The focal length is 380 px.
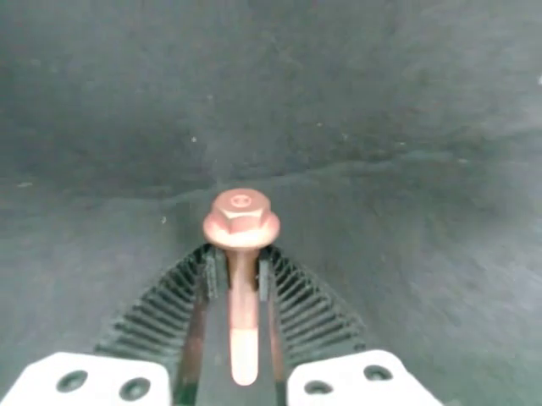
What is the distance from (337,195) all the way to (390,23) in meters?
0.07

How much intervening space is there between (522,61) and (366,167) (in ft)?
0.23

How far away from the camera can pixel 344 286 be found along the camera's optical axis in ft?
0.56

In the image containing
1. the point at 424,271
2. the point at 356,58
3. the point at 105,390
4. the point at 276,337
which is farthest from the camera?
the point at 424,271

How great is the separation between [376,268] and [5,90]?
0.17 m

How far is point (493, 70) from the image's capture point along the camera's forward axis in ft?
0.47

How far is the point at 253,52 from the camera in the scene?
0.478 feet

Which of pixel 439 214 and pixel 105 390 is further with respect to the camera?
pixel 439 214

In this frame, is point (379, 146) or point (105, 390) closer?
point (105, 390)

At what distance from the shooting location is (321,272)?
0.17 m

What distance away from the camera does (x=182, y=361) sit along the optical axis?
85 mm

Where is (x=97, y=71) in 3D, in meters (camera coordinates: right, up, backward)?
(-0.068, 0.051, -0.150)

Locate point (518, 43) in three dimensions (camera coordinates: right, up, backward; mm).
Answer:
(91, 59, -141)

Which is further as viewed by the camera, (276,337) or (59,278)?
(59,278)

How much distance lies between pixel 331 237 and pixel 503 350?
3.81 inches

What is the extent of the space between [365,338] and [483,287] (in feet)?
0.35

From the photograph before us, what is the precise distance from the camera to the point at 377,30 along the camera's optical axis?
0.14 metres

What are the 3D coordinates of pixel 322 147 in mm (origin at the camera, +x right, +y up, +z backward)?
(20, 22, -155)

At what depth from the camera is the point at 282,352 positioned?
0.283ft

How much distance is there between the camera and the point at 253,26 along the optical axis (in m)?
0.14

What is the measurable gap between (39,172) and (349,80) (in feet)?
0.44

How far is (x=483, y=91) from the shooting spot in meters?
0.15

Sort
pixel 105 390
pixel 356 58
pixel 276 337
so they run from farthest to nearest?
pixel 356 58, pixel 276 337, pixel 105 390
